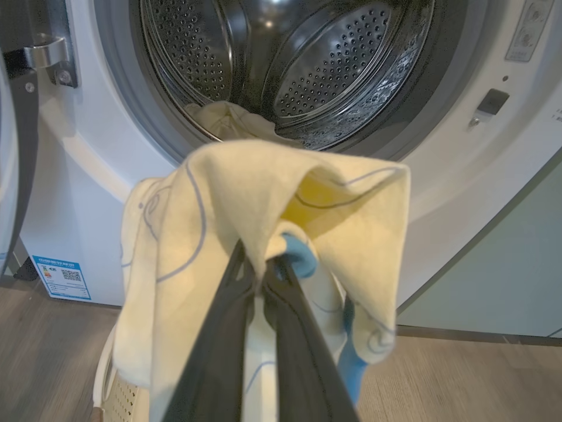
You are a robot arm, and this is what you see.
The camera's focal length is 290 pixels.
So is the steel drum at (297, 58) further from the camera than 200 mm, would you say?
Yes.

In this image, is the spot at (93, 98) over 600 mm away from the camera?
No.

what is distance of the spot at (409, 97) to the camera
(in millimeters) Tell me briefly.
316 mm.

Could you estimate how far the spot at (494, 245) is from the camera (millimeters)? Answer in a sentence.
I'd estimate 408 mm.

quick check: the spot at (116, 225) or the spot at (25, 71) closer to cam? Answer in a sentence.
Pretty sure it's the spot at (25, 71).

